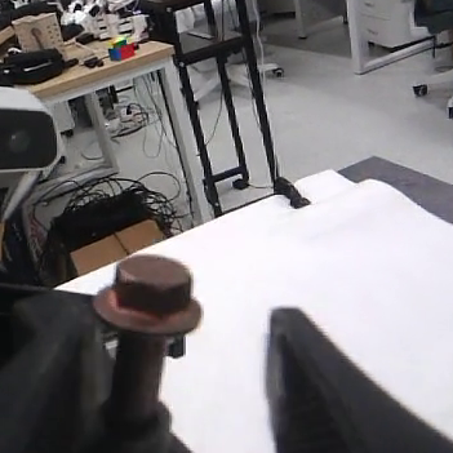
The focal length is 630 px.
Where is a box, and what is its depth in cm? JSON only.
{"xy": [145, 234], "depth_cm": 201.4}
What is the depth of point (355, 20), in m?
3.486
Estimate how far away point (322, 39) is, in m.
4.365
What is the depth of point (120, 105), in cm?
348.5
